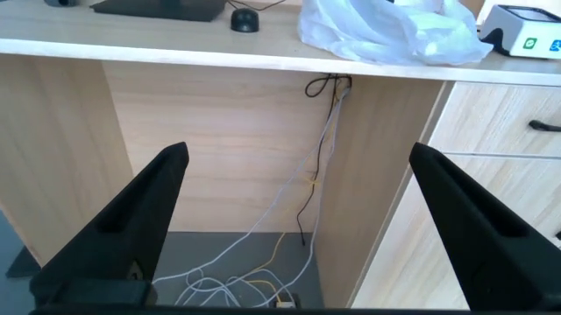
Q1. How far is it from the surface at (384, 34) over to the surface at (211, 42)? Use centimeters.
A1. 25 centimeters

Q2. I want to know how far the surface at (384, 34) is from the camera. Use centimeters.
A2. 36 centimeters

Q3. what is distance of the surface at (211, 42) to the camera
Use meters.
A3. 0.43 meters

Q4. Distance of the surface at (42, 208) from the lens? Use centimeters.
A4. 68 centimeters

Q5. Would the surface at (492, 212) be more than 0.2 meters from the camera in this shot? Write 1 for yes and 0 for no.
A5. 0

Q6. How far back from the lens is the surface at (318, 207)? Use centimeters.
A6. 120 centimeters

